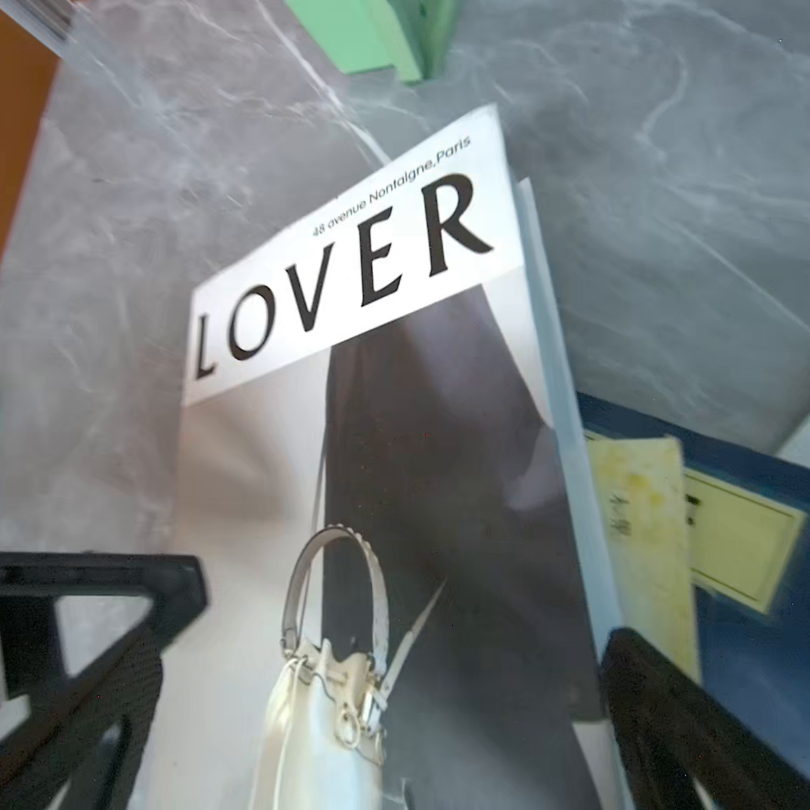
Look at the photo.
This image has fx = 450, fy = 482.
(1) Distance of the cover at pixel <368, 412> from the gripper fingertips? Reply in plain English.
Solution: Looks like 7.3cm.
